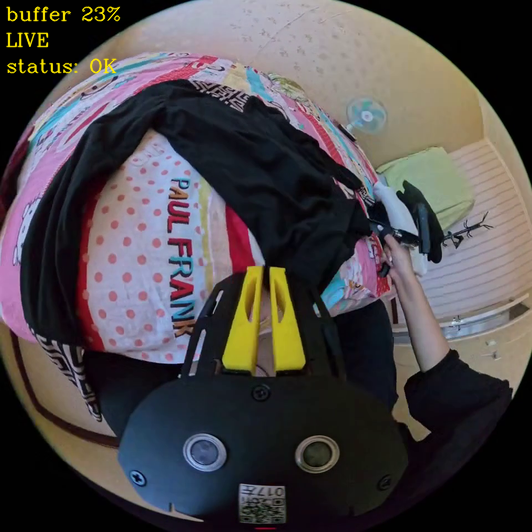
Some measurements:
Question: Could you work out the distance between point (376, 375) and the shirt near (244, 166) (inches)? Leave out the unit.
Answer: 20.4

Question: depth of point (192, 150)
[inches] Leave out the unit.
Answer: 6.0

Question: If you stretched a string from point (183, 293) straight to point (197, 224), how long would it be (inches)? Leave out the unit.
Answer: 2.7

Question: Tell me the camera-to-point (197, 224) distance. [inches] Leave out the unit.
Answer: 5.6

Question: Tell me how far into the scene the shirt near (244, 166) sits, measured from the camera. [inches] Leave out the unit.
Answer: 7.2

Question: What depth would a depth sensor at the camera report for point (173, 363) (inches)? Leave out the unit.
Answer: 5.0

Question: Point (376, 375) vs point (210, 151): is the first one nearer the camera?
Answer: No.

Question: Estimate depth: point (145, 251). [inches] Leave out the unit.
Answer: 4.3

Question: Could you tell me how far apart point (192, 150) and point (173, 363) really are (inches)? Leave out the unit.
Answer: 9.9

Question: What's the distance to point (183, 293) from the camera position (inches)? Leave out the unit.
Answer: 4.9

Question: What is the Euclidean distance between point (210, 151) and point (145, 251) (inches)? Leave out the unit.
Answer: 6.1

